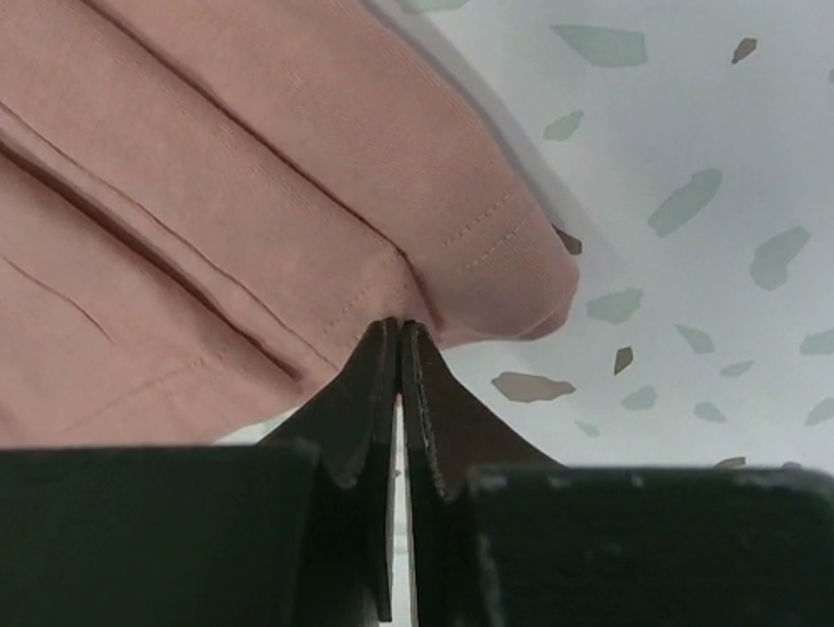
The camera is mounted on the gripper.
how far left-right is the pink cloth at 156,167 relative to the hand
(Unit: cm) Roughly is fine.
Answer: Left by 6 centimetres
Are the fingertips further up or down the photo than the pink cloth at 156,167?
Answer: Down
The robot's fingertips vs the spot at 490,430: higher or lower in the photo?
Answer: Higher
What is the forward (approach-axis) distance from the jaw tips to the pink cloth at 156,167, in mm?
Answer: 29 millimetres
